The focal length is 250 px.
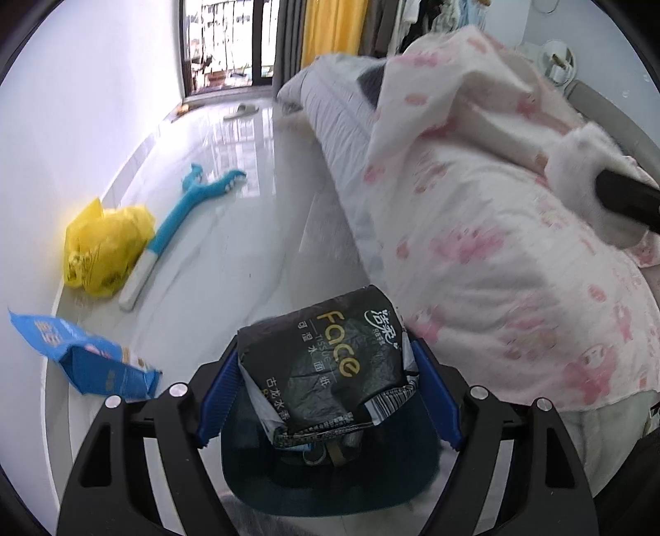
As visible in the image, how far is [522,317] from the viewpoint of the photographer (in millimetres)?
163

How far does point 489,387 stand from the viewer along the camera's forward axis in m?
0.180

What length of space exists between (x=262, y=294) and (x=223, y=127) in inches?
45.12

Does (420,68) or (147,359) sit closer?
(420,68)

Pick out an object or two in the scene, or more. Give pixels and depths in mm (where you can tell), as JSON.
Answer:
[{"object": "dark bin", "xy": [330, 478], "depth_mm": 365}, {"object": "blue wrapper", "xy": [83, 363]}, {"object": "glossy floor", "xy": [231, 231], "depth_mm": 726}]

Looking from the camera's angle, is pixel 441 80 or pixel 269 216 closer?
pixel 441 80

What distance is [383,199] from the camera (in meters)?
0.334

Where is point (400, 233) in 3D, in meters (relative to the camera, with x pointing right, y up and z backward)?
(0.094, 0.052, -0.318)

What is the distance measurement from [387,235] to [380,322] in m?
0.250

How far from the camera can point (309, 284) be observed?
64.2 centimetres

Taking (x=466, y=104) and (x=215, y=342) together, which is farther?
(x=215, y=342)

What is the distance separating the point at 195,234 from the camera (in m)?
0.707

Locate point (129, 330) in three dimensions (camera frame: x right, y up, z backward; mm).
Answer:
(-520, -149, -502)

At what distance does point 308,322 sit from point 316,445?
1.437ft

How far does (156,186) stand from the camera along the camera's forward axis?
0.842 metres

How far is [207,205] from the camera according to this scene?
784mm

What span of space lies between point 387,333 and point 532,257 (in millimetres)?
166

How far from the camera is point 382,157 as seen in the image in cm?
29.9
